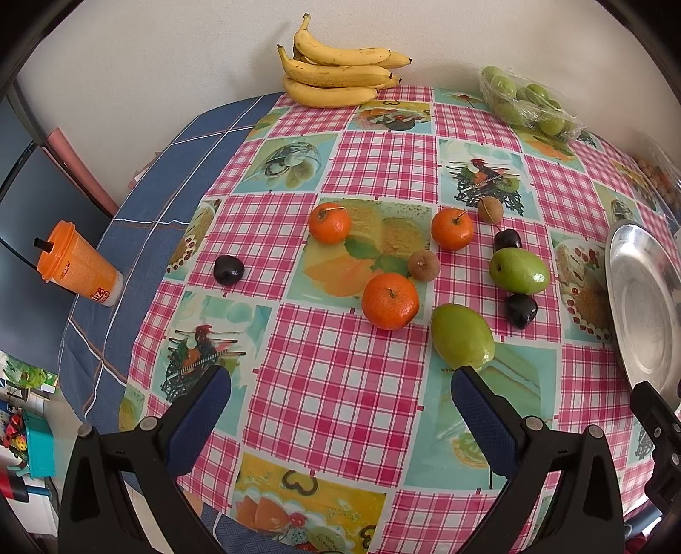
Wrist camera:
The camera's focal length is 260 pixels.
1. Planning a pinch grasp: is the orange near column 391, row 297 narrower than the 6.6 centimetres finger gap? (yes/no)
Yes.
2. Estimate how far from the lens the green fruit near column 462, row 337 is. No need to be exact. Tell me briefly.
I'd estimate 15 centimetres.
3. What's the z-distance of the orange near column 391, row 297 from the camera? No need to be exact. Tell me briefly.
About 17 centimetres.
